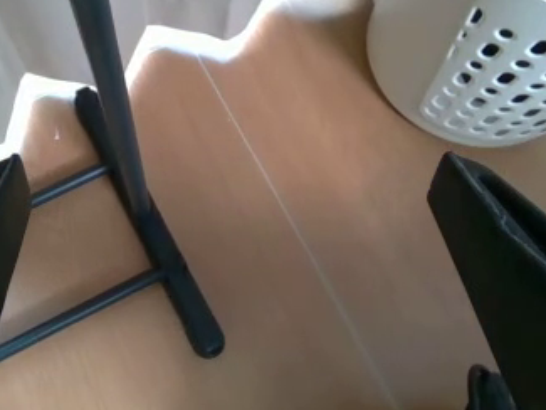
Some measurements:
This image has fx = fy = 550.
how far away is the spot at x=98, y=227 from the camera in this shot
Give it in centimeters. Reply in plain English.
The camera is 71.2 cm from the spot at x=98, y=227.

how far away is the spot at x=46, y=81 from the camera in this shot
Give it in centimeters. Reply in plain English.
The camera is 73.8 cm from the spot at x=46, y=81.

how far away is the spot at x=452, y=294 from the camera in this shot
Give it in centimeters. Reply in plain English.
The camera is 76.0 cm from the spot at x=452, y=294.

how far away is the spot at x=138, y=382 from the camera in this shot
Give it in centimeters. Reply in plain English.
The camera is 66.2 cm from the spot at x=138, y=382.

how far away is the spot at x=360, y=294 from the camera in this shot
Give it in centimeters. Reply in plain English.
The camera is 74.2 cm from the spot at x=360, y=294.

